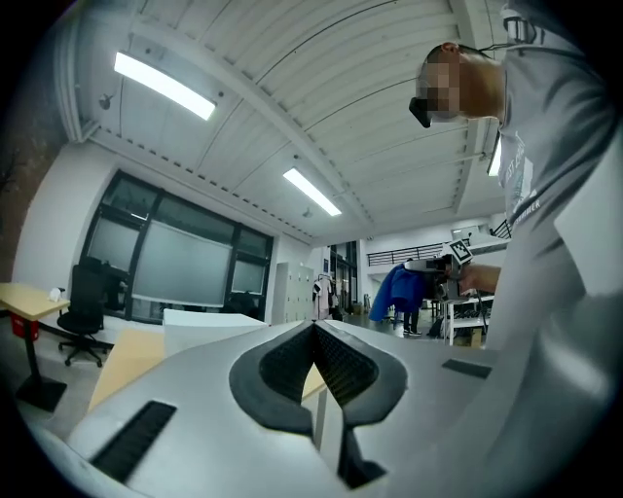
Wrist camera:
Operator: Tell me whether pixel [361, 226] is closer to the camera than the white block at [210, 320].
a. No
b. Yes
Robot: a
Operator: If I drew a straight line from the white block at [210, 320] to pixel [276, 160], how long would it be?
a. 2.1 m
b. 4.0 m
c. 1.1 m
Robot: a
Operator: If I drew a straight line from pixel [202, 141] to pixel [274, 122], how long would it be?
a. 1.2 m
b. 2.0 m
Robot: a
Operator: How long would a straight line from pixel [198, 217] to pixel [197, 295] be?
a. 3.2 m
b. 6.8 m
c. 1.5 m
Robot: c
Operator: Say how much deeper pixel [198, 217] sits than pixel [274, 122].
a. 6.1 m
b. 1.3 m
c. 2.9 m
Robot: b
Operator: What depth would a depth sensor at the camera report for pixel [276, 160]?
a. 1.9 m
b. 1.3 m
Robot: a
Operator: Depth of pixel [197, 295] from the viewer?
a. 2.3 m
b. 1.5 m
Robot: a
